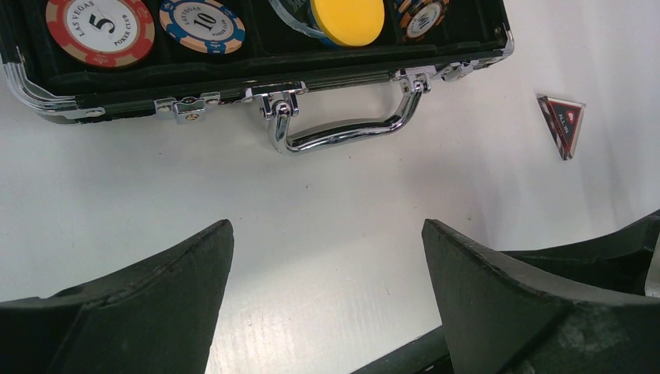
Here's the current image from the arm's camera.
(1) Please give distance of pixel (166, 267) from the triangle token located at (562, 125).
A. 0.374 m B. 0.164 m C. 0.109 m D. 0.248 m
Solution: A
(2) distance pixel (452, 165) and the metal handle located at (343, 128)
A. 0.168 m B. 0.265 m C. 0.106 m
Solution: C
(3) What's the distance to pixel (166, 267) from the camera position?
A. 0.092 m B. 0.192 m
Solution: A
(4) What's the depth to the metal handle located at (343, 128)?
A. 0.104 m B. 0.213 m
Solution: B
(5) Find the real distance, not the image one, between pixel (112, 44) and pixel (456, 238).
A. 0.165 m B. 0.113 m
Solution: A
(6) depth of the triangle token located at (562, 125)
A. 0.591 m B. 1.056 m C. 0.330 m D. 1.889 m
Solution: C
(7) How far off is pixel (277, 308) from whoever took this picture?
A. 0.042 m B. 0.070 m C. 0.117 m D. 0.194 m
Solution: D
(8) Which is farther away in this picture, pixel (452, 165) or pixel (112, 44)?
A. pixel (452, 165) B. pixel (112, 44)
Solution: A
